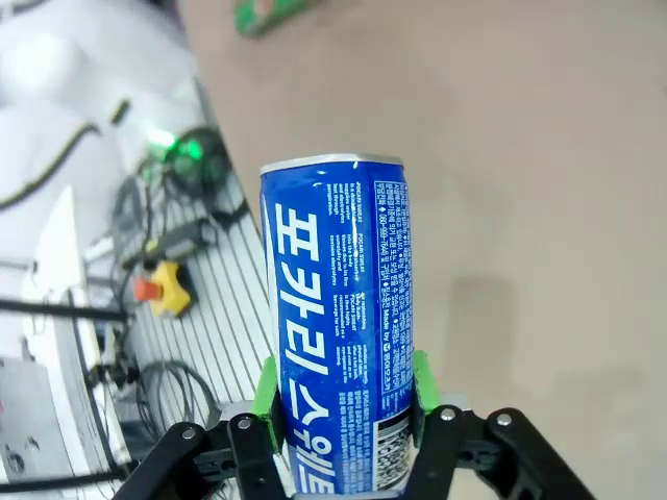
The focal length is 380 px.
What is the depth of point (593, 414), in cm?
21.9
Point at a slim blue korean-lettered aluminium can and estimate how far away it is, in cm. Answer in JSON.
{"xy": [335, 208], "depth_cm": 9.7}
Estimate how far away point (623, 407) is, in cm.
20.7
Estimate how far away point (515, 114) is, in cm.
28.1
